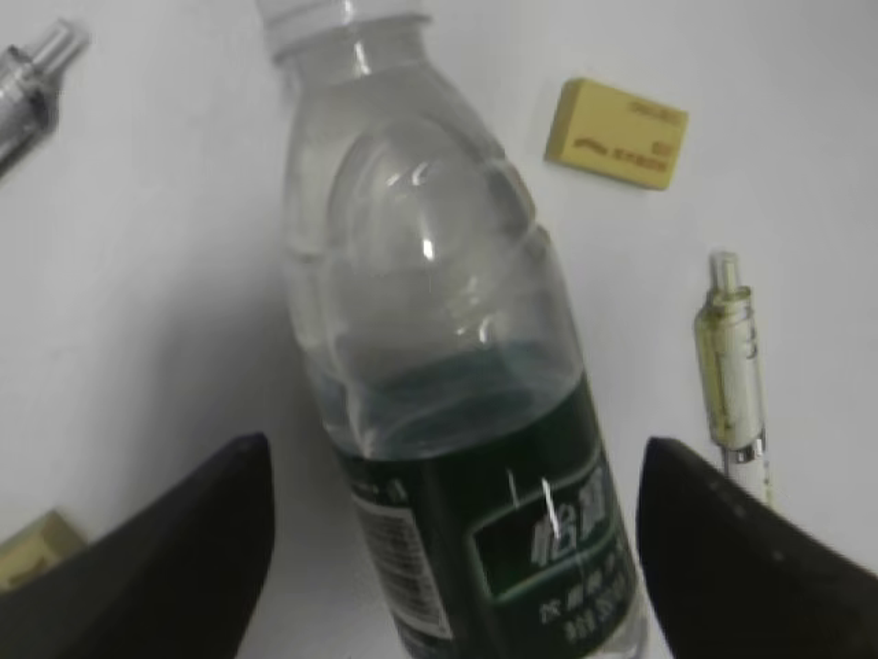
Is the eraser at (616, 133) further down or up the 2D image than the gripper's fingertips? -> In the 2D image, the eraser at (616, 133) appears further up.
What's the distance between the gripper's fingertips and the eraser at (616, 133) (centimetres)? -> Estimated at 9.3 cm.
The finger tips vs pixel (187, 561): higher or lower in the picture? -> In the picture, the finger tips appear higher than pixel (187, 561).
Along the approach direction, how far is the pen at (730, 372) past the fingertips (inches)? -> 2.8 in forward.
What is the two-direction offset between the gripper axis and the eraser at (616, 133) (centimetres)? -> Move the gripper 4.0 cm right and 5.2 cm up.
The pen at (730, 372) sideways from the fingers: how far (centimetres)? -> Something like 7.9 cm right.
